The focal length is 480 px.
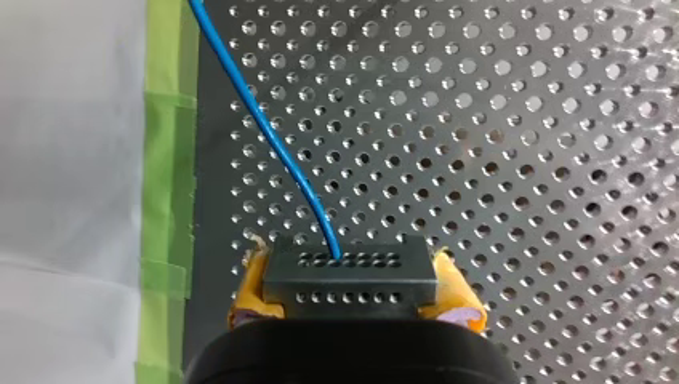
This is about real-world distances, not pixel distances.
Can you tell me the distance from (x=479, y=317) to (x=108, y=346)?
0.382m

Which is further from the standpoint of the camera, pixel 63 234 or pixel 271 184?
pixel 63 234

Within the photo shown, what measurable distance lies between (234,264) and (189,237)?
4.0 cm

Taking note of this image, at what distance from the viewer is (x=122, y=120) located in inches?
14.03

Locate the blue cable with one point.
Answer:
(273, 135)

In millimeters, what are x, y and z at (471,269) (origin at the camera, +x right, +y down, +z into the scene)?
(85, 42, 315)

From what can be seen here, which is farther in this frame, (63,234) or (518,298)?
(63,234)

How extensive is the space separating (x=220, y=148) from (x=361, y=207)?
0.354ft

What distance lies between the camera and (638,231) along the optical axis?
0.287m

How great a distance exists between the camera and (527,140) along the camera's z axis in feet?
0.955

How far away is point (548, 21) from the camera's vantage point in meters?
0.273

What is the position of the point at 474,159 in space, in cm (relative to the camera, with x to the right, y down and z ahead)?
(8.3, -2.9, 29.9)

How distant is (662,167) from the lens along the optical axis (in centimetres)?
27.5

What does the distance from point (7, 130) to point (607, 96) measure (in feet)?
1.451

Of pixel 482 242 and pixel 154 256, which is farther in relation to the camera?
pixel 154 256

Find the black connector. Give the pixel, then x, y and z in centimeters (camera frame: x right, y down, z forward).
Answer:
[349,271], at (0.2, 1.6, 11.6)

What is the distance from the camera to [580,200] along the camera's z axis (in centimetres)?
29.0

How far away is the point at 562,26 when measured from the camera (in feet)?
0.892

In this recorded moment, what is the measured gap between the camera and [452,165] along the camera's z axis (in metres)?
0.307
